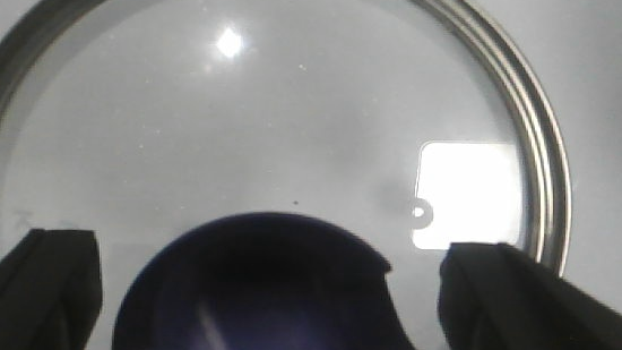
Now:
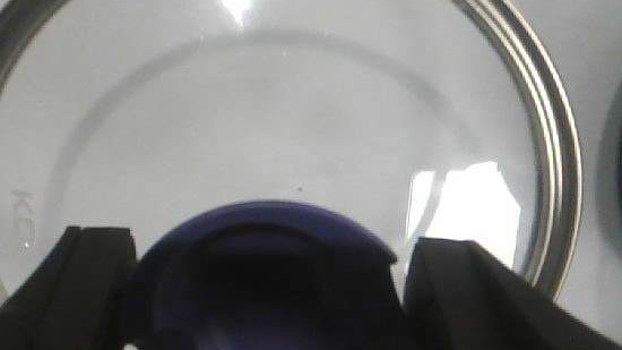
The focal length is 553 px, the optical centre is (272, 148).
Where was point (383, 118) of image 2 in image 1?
[428, 62]
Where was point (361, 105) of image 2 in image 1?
[399, 45]
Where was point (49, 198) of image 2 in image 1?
out of view
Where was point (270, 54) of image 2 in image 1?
out of view
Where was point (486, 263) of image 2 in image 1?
on the gripper
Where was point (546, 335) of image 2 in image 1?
on the gripper
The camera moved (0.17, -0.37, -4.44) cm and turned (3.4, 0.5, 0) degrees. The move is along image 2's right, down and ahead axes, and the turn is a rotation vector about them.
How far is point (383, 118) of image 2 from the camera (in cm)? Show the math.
In image 1: (428, 62)
Lens distortion: small
Without the rotation = (428, 62) rotated by (-3.4, -0.5, 0) degrees = (422, 96)
Shift in x = 422 − 383 = 39 px
Pixels from centre = 422 − 272 = 150 px
Depth = (focal length × move right − pixels from centre × move ahead) ÷ shift = (553 × 0.17 − 150 × (-4.44)) ÷ 39 = (94.01 − (-666)) ÷ 39 = 760.01 ÷ 39 = 19.5 cm
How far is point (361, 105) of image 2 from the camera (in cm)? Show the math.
In image 1: (399, 45)
Lens distortion: small
Without the rotation = (399, 45) rotated by (-3.4, -0.5, 0) degrees = (393, 79)
Shift in x = 393 − 361 = 32 px
Pixels from centre = 393 − 272 = 121 px
Depth = (focal length × move right − pixels from centre × move ahead) ÷ shift = (553 × 0.17 − 121 × (-4.44)) ÷ 32 = (94.01 − (-537.24)) ÷ 32 = 631.25 ÷ 32 = 19.7 cm
